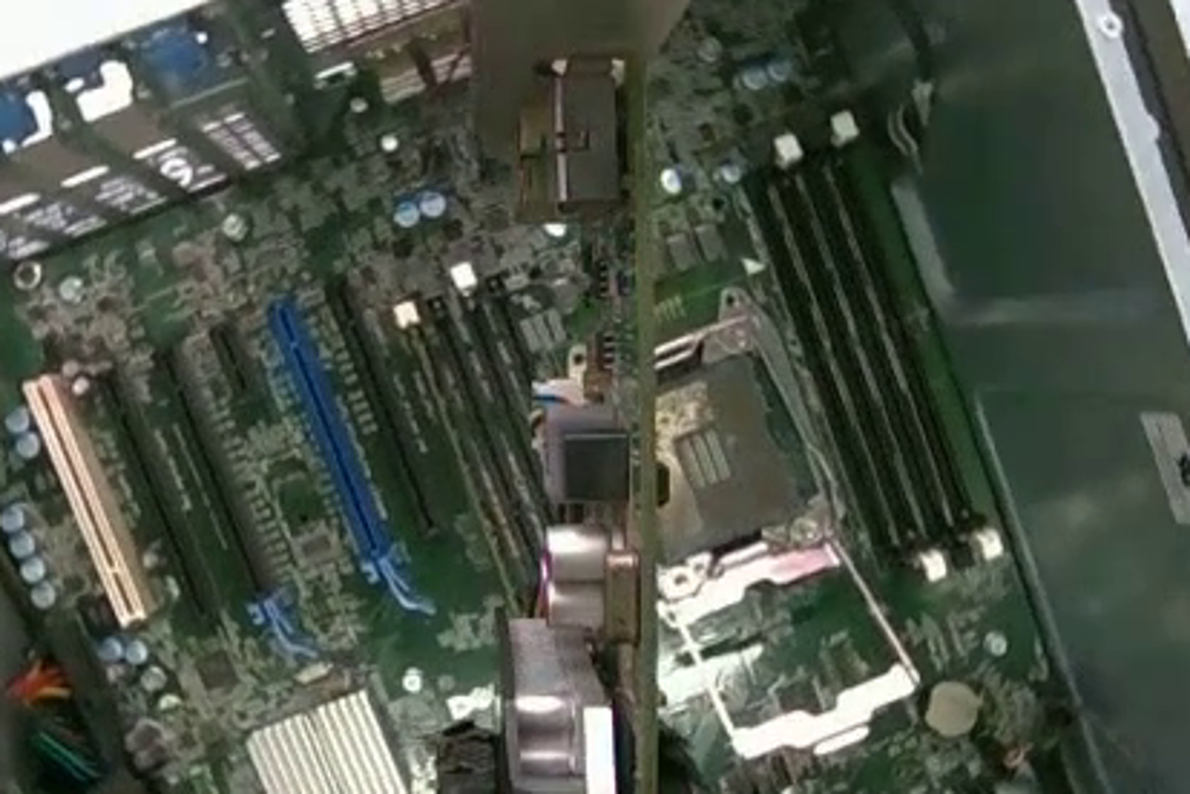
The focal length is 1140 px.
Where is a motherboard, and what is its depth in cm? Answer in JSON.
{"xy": [251, 409], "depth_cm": 38.1}
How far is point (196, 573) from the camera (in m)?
0.379
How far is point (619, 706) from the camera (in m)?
0.128
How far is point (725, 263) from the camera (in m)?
0.384
